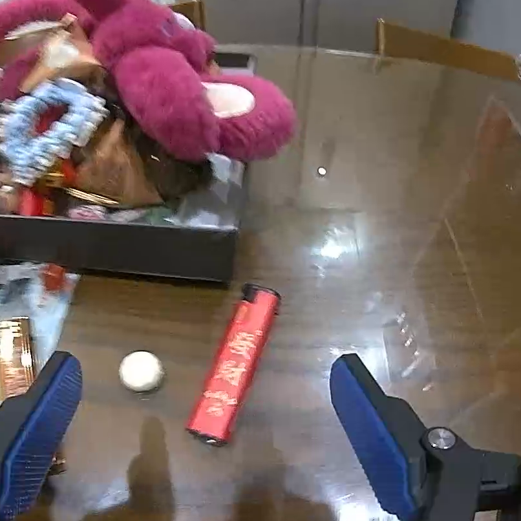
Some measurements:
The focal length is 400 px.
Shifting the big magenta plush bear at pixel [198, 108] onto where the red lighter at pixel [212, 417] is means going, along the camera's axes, 0.6 cm right, 13.5 cm down and 2.3 cm back.
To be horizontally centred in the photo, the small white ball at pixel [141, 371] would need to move right.
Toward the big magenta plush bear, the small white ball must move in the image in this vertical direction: up.
